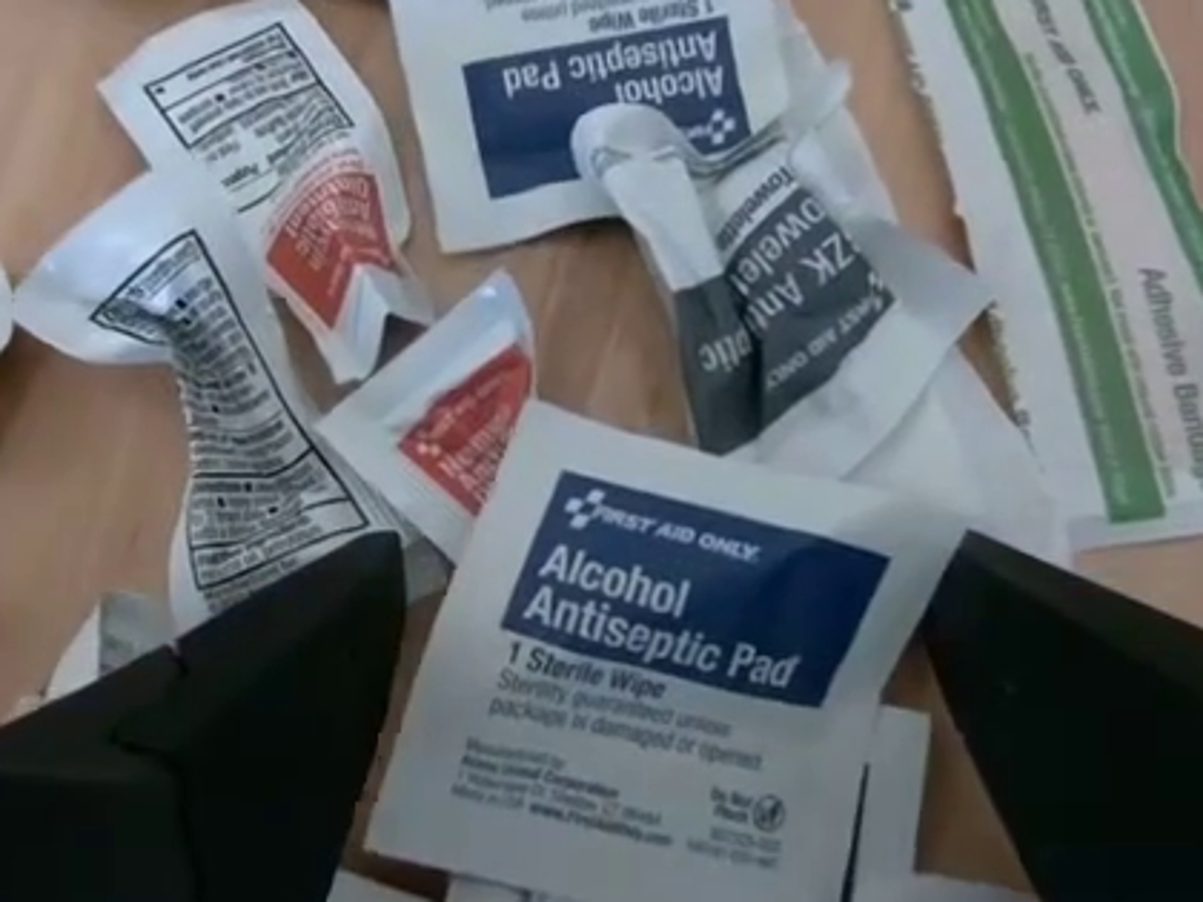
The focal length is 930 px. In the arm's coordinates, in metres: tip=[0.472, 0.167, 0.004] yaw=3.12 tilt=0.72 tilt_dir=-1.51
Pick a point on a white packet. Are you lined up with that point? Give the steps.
White packet: at (691, 588)
Spot straight below the gripper: (657, 559)
Offset right in the picture: about 0.004 m
Offset up in the picture: about -0.005 m
Picture right, in the arm's axes = (cos(yaw), sin(yaw)) = (cos(3.12), sin(3.12)) = (-1.000, 0.022)
Picture up, in the arm's axes = (-sin(yaw), cos(yaw)) = (-0.022, -1.000)
Move = offset right * picture right + offset up * picture up = 0.004 * (-1.000, 0.022) + (-0.005) * (-0.022, -1.000) = (-0.004, 0.005) m
Target = tip + move = (0.472, 0.167) + (-0.004, 0.005) = (0.468, 0.172) m
Distance to move = sqrt((-0.004)^2 + 0.005^2) = 0.006 m
Lined up (within 0.02 m)? 0.006 < 0.02, so yes
